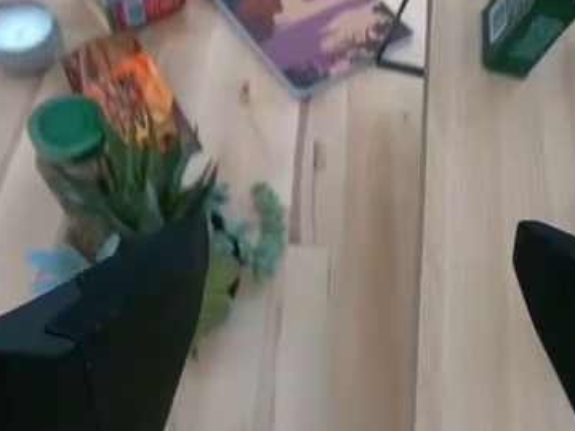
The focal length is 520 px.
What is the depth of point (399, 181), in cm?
45.5
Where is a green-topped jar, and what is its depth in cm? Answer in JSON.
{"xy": [66, 120], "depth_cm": 30.8}
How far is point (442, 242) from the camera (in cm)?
27.1
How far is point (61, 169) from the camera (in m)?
0.305
